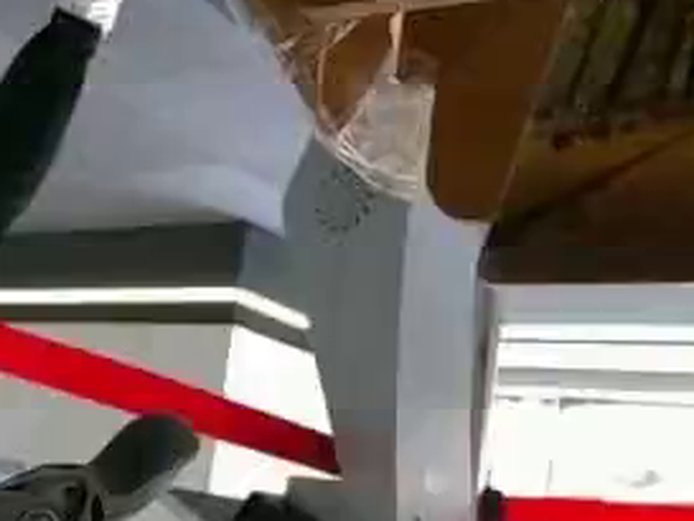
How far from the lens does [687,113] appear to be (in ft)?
0.409

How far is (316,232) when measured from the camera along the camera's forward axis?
57.03 inches

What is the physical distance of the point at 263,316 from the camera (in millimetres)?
3575

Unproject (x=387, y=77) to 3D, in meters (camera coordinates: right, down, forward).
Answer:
(0.006, -0.030, 0.184)

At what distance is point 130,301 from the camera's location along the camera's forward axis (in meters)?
3.712

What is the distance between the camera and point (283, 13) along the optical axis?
0.527 ft

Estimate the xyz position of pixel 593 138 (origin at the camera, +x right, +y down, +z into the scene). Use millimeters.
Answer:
(28, -14, 128)

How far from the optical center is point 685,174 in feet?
0.392

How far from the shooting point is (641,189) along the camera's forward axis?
121mm

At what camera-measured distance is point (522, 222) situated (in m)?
0.125

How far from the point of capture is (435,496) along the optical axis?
136.2 cm

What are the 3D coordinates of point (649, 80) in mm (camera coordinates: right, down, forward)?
(35, -21, 130)
